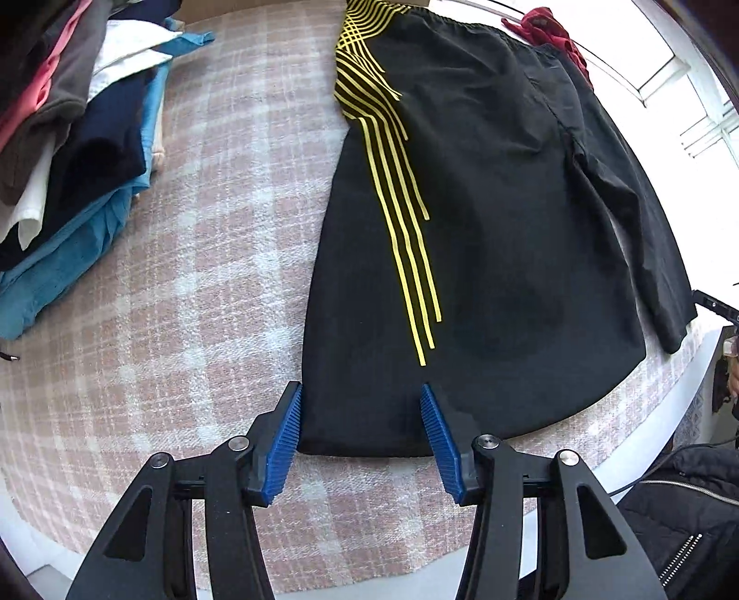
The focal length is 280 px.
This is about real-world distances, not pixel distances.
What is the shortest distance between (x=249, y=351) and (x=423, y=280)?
0.319 feet

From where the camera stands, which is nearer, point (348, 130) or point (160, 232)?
point (160, 232)

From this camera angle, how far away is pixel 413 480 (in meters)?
0.13

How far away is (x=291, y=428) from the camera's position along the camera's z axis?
10.1cm

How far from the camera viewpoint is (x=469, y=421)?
8.9cm

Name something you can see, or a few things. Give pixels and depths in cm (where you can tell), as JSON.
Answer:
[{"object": "crumpled dark red garment", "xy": [549, 27]}, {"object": "table", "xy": [208, 277], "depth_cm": 13.5}]

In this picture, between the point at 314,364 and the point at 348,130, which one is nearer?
the point at 314,364

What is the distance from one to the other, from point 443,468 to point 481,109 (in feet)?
0.85

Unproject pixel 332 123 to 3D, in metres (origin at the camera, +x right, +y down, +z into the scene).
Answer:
(-0.024, -0.136, 0.170)

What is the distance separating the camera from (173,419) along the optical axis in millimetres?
119

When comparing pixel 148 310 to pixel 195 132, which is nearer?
pixel 148 310

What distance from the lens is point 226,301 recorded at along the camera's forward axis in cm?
13.6

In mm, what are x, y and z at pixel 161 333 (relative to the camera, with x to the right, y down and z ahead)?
(-112, 11, 126)

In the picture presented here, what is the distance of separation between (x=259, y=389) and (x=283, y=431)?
5.1cm

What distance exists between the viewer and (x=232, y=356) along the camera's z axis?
13.2 cm

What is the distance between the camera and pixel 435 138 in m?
0.17

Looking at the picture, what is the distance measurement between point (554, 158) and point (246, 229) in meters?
0.25

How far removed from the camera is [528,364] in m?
0.14
